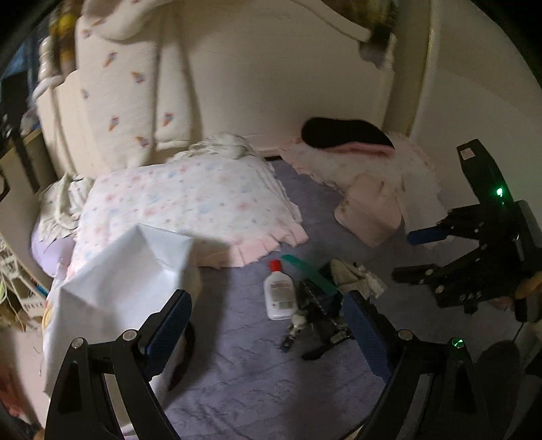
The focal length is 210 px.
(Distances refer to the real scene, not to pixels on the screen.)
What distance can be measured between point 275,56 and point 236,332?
0.755 m

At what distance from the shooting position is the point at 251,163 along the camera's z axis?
0.551 m

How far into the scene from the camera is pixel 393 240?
0.534 metres

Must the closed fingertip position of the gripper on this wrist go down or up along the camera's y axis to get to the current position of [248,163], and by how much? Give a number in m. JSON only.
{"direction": "up", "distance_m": 0.209}

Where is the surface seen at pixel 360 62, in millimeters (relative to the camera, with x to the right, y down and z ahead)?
(351, -641, 560)

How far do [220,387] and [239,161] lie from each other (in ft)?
1.734

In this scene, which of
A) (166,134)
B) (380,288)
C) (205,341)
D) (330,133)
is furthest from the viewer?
(330,133)

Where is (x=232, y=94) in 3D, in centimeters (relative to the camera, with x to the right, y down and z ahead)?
(-12.0, -42.3, 55.9)

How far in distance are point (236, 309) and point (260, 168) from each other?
36.2 cm

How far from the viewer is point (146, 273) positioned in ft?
1.115

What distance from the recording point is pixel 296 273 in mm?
430

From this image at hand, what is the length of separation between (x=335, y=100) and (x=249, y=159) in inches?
18.05

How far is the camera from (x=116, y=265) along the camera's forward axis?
27.9 cm

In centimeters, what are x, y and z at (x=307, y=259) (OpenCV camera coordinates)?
(8.5, 7.3, 46.4)

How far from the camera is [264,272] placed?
431 millimetres

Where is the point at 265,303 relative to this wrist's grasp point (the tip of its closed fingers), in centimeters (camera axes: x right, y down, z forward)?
(-0.9, 11.1, 25.2)

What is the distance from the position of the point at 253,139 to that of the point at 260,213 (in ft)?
1.216

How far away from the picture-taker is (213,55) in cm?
43.5

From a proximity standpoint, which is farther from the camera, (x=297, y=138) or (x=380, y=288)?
(x=297, y=138)

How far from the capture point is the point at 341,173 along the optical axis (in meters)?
0.647

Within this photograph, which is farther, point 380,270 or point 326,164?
point 326,164

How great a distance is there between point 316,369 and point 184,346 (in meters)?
0.233

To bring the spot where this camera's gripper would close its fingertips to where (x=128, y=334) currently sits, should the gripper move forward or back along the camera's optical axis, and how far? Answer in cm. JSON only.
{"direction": "back", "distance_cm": 6.9}

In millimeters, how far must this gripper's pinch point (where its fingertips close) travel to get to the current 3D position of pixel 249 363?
260

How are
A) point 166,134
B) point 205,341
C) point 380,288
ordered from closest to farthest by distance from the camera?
point 205,341 → point 380,288 → point 166,134

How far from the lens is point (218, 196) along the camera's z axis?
0.494 meters
